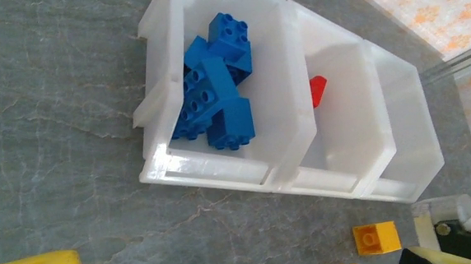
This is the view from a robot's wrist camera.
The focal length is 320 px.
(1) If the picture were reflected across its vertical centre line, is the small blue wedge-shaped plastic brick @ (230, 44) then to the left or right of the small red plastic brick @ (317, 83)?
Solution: Right.
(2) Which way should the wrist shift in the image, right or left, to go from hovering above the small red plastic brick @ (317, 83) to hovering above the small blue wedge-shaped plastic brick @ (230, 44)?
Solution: Left.
